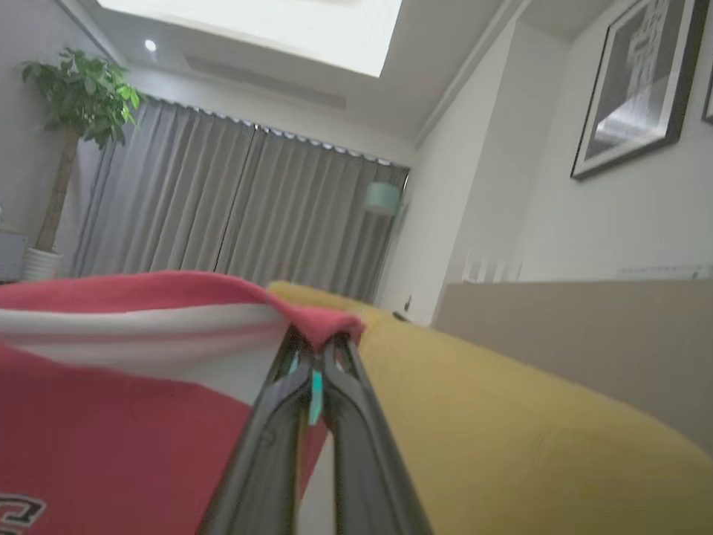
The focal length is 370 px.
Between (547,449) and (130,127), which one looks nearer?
(547,449)

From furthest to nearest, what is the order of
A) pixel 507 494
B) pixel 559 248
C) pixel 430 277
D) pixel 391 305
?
1. pixel 391 305
2. pixel 430 277
3. pixel 559 248
4. pixel 507 494

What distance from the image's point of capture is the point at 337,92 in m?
3.241

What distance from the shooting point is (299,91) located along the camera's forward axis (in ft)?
11.148

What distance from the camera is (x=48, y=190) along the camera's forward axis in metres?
2.826

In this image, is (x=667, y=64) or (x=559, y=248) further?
(x=559, y=248)

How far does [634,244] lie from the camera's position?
108.5 cm

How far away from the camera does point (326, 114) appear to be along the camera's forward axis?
143.85 inches

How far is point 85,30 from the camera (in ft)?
9.292

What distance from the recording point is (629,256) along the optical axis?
108.8cm

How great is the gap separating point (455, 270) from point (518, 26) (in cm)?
115.8

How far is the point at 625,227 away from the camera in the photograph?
3.726 ft

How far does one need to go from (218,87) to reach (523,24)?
2.811 meters

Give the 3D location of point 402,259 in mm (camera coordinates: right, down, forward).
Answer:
(331, -53, 2744)

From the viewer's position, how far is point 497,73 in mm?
1877

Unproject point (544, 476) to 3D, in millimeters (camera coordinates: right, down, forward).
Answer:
(190, 211, 371)

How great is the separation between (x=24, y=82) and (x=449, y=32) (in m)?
2.902

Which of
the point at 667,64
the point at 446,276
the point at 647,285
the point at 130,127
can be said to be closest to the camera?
the point at 647,285

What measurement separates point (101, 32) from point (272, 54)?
158.0 cm

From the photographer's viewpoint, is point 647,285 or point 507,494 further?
point 647,285

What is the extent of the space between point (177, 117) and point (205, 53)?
69.6cm

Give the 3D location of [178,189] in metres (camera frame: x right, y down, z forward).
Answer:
(-1.743, -0.766, 3.482)

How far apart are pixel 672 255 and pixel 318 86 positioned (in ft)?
9.662
